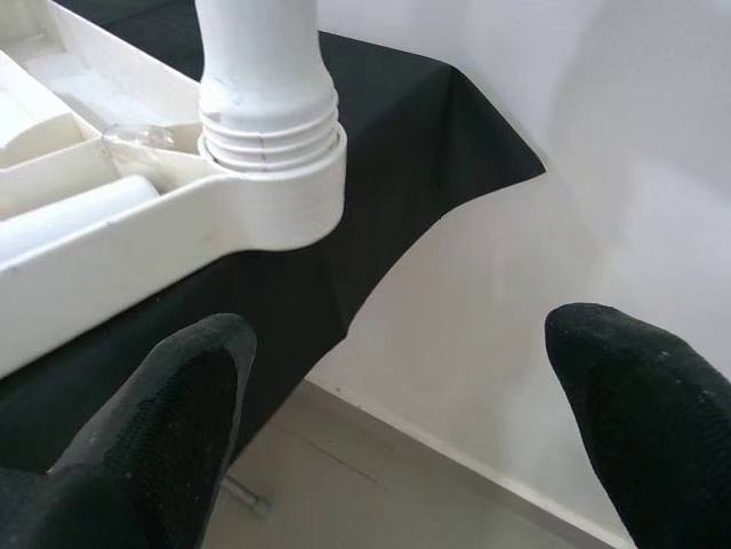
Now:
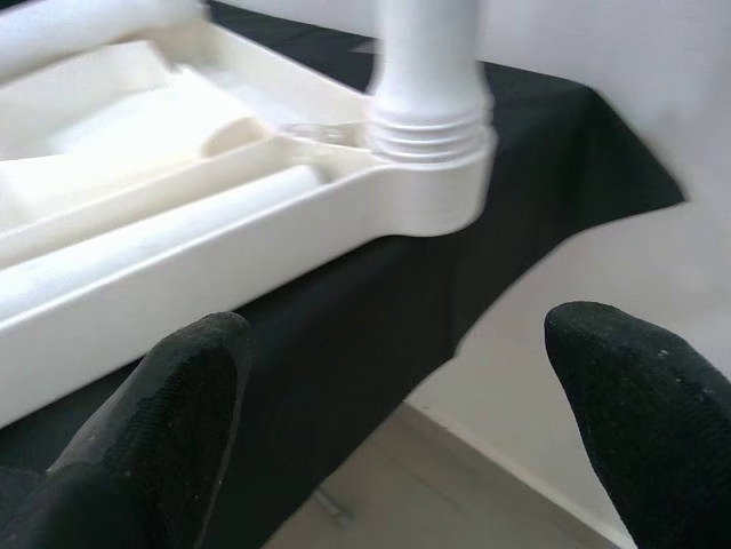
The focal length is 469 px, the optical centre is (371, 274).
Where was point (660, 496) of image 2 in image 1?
on the gripper
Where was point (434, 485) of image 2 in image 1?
[350, 464]
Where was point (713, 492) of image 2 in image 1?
on the gripper
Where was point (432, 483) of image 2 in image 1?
[348, 462]
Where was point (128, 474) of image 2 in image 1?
on the gripper
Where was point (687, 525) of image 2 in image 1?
on the gripper
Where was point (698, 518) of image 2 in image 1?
on the gripper
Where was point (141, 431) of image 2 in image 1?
on the gripper
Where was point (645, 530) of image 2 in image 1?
on the gripper
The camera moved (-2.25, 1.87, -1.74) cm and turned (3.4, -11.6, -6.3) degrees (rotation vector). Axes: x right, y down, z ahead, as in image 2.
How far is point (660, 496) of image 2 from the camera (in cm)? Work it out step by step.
In image 1: it moves with the camera, so can't triangulate
Estimated depth ≈ 6.8 cm
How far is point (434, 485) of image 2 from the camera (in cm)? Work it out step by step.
In image 1: (350, 464)
Lens distortion: small
With the camera's turn undone = (350, 464) rotated by (-3.4, 11.6, 6.3) degrees = (423, 500)
Disparity in y = 500 - 485 = 15 px
Pixels from centre = 500 - 274 = 226 px
Depth = (focal length · move down - pixels from centre · move ahead) / disparity = (469 · 1.87 - 226 · (-1.74)) / 15 = (877.03 - (-393.24)) / 15 = 1270.27 / 15 = 84.7 cm
